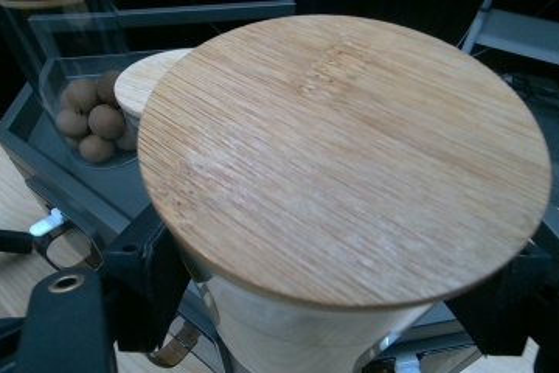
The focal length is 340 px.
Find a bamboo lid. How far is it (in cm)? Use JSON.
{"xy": [342, 151], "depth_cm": 6.1}
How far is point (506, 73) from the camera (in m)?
1.768
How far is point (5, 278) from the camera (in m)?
0.328
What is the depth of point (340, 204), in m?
0.054
